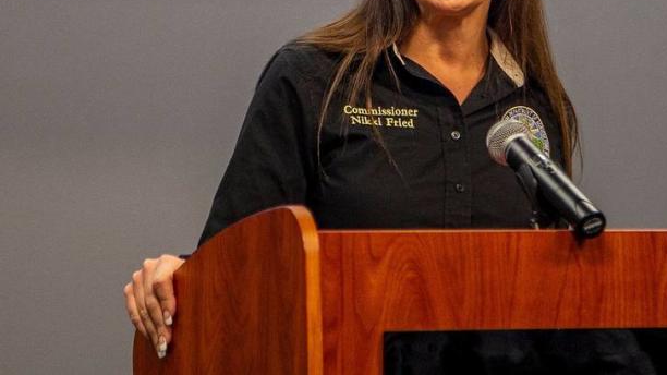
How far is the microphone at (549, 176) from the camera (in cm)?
347.7
